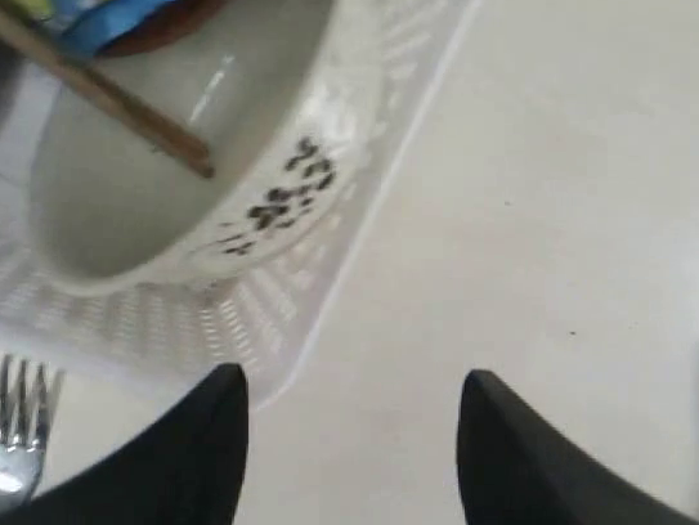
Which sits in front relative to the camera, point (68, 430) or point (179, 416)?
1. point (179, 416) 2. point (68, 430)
1.
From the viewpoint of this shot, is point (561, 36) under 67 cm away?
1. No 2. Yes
2.
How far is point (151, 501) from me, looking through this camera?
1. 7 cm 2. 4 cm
1.
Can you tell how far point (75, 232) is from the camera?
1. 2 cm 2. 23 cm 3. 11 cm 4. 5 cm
2.
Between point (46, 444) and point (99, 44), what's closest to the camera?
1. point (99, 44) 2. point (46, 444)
1.
